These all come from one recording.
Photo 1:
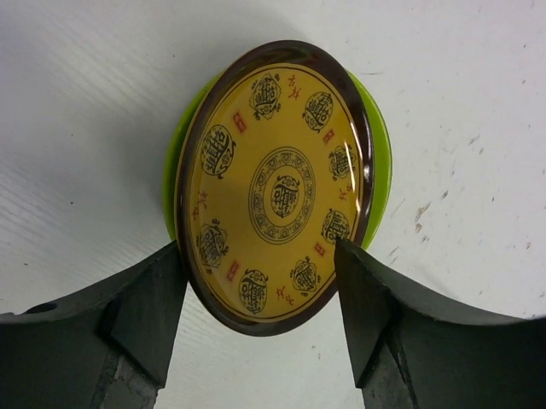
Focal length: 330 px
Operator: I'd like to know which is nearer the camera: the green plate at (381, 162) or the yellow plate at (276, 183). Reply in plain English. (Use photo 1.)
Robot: The green plate at (381, 162) and the yellow plate at (276, 183) differ in depth, and the closer of them is the yellow plate.
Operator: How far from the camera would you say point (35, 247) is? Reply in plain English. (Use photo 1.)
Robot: Seen from the camera, point (35, 247) lies at a depth of 16.3cm.
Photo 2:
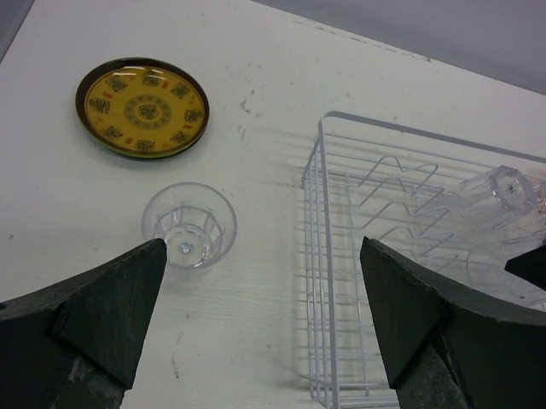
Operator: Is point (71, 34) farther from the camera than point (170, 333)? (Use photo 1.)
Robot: Yes.
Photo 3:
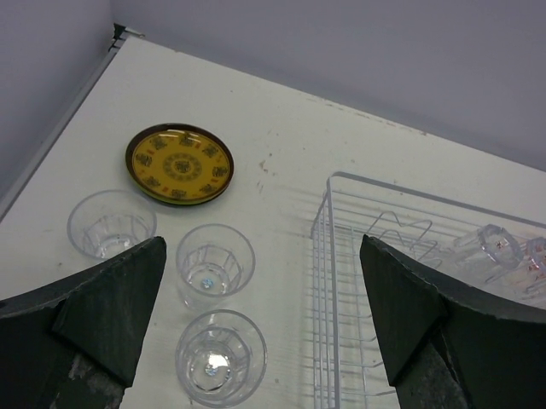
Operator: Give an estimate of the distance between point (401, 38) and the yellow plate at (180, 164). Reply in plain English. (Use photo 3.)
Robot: Going straight from point (401, 38) to the yellow plate at (180, 164) covers 47.3cm.
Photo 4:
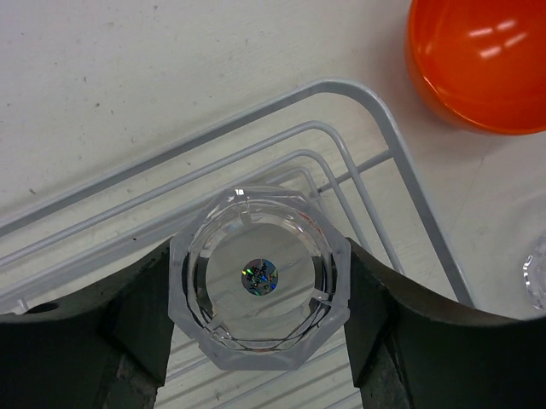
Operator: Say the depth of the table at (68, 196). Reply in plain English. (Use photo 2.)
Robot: Relative to the camera, the table at (68, 196) sits at a depth of 36.1cm.
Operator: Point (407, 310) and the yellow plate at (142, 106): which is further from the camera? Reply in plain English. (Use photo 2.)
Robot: Between point (407, 310) and the yellow plate at (142, 106), the greater distance from the camera belongs to the yellow plate at (142, 106).
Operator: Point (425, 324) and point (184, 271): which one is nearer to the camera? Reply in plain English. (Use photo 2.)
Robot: Between point (425, 324) and point (184, 271), the one that comes first in depth is point (425, 324).
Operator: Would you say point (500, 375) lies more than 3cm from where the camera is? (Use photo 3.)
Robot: Yes.
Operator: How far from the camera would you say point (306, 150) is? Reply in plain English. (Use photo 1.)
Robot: Judging by eye, point (306, 150) is 18.7cm from the camera.
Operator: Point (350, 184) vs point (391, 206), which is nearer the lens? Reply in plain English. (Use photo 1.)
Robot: Of point (350, 184) and point (391, 206), the lower depth value goes to point (350, 184).
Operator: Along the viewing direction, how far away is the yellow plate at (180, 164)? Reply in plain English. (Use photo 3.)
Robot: The distance between the lens and the yellow plate at (180, 164) is 49.3cm.
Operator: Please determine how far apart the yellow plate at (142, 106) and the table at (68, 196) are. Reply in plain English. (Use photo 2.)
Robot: The table at (68, 196) lies at a distance from the yellow plate at (142, 106) of about 13.9cm.
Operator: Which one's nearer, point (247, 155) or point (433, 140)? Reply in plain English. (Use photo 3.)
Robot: For point (247, 155) versus point (433, 140), closer to the camera is point (247, 155).
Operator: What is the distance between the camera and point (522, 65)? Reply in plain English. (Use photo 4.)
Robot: The distance from the camera to point (522, 65) comes out to 20.6cm.
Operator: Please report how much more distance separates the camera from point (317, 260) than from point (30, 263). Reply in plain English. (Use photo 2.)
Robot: With point (30, 263) set to zero depth, point (317, 260) sits at 9.3cm.
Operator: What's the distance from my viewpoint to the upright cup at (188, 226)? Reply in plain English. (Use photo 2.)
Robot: The upright cup at (188, 226) is at a depth of 38.6cm.
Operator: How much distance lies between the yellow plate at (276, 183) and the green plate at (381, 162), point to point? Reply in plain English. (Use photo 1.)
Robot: The actual distance between the yellow plate at (276, 183) and the green plate at (381, 162) is close to 8.1cm.
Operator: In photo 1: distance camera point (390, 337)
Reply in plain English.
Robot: From where the picture was taken, point (390, 337) is about 8.1cm away.
